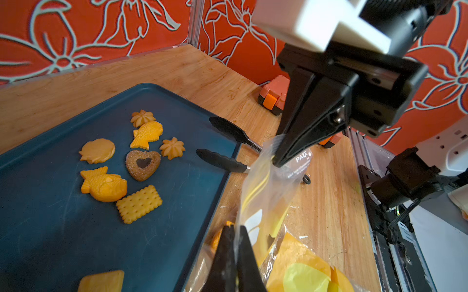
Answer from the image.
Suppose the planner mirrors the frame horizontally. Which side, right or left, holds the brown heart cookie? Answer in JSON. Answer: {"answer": "right"}
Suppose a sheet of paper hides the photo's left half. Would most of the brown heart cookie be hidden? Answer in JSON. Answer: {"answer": "yes"}
